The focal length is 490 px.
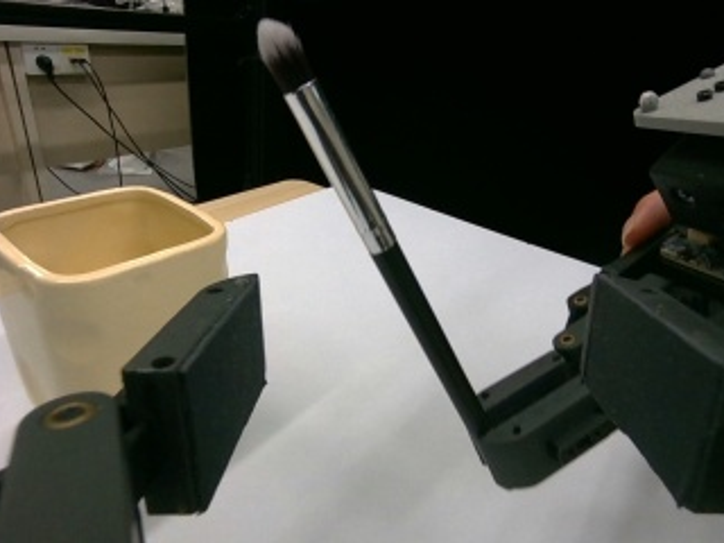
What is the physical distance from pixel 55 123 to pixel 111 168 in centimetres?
19.8

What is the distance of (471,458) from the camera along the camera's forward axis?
274mm

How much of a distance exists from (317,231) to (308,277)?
0.396 feet

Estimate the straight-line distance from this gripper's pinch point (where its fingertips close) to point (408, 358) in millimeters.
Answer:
258

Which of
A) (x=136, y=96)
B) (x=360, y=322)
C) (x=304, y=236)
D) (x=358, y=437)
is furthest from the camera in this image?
(x=136, y=96)

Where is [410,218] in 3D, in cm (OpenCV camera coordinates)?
(5.9, -6.4, 59.0)

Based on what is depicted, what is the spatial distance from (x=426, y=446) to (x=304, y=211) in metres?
0.461

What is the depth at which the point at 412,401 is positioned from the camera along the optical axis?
32.4 cm

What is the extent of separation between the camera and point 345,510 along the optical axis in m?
0.265

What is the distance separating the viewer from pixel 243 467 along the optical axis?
0.310m

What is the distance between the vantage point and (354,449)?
300 mm

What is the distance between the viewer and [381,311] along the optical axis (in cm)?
42.8

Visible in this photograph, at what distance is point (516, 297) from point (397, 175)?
1.024 metres

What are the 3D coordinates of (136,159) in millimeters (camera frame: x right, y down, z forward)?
(-629, -314, 1407)

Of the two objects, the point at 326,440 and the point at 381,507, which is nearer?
the point at 381,507

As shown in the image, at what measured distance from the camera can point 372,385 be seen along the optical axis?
34.6cm

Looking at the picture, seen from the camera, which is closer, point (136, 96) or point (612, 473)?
point (612, 473)

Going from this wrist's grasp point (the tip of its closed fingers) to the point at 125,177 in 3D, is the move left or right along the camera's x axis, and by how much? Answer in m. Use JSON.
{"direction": "left", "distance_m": 0.674}

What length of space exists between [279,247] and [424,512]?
40.0 cm

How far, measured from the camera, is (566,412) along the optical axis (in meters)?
0.162

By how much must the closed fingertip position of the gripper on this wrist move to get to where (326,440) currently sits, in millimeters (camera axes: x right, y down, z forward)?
(-37, 99, 200)

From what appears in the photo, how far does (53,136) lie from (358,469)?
1270 mm

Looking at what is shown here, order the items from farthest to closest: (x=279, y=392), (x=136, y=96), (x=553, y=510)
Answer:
(x=136, y=96)
(x=279, y=392)
(x=553, y=510)

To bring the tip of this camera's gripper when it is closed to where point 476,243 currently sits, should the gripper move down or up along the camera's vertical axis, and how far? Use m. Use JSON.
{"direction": "up", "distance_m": 0.037}

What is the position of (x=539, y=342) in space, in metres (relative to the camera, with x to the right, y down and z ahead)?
(0.128, 0.051, 0.346)

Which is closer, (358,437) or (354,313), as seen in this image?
(358,437)

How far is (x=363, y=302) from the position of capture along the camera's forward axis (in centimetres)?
44.7
